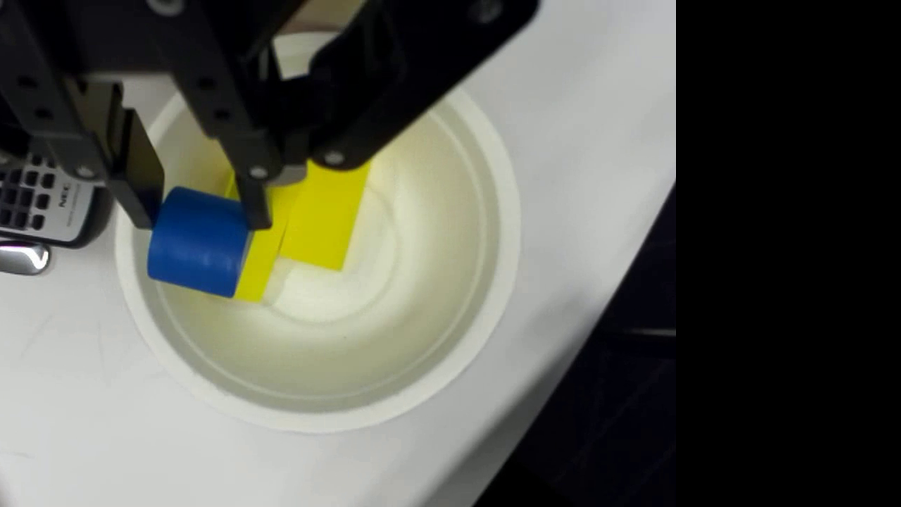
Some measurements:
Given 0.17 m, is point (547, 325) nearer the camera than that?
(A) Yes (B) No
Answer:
B
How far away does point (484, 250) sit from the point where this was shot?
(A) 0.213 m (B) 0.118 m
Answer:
A
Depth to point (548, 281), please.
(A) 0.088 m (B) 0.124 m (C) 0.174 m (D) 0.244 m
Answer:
D
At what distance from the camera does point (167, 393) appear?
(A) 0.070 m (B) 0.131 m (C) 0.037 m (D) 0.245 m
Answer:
D
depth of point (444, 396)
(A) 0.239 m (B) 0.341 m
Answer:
A
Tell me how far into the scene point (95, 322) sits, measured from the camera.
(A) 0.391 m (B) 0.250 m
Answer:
B
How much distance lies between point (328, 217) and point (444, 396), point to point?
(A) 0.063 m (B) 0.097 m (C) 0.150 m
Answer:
B
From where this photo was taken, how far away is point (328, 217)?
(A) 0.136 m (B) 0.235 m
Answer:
B
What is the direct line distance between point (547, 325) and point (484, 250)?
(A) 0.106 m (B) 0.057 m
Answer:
B
